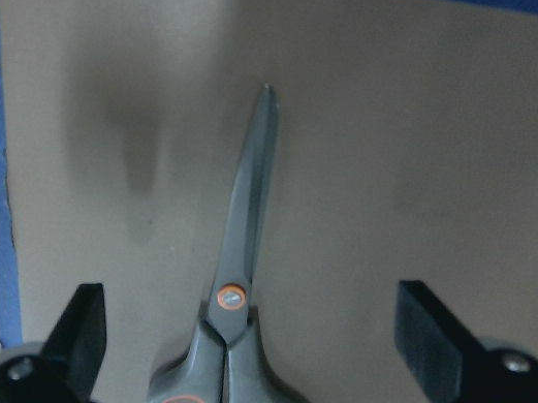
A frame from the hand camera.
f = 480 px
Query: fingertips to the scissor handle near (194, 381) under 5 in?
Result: Yes.
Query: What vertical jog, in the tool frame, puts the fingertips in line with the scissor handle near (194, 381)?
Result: 1.7 in down.
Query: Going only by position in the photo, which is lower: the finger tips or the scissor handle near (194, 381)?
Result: The scissor handle near (194, 381).
